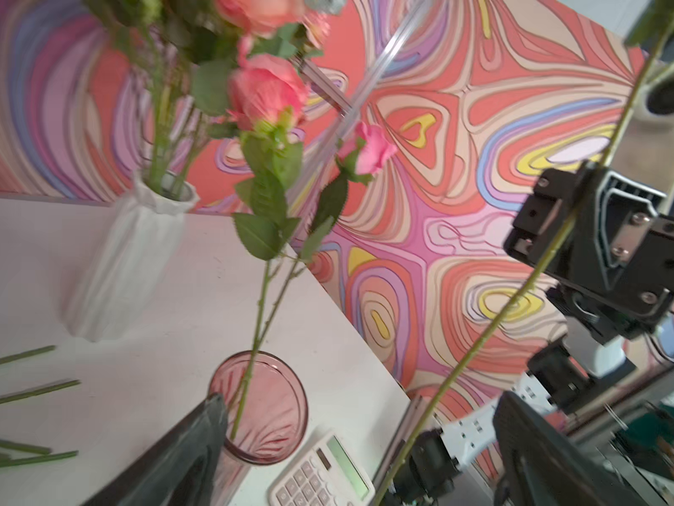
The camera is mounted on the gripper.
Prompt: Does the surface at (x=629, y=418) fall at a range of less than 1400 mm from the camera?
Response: Yes

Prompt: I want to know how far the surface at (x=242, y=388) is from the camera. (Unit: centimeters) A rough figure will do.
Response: Roughly 29 cm

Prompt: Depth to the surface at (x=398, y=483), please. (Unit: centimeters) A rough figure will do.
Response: Roughly 50 cm

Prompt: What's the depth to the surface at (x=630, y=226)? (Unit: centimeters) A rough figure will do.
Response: Roughly 16 cm

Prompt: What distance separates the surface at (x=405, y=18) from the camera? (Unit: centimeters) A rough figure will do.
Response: Roughly 80 cm

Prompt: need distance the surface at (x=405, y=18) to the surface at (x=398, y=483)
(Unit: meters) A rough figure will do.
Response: Roughly 1.06 m

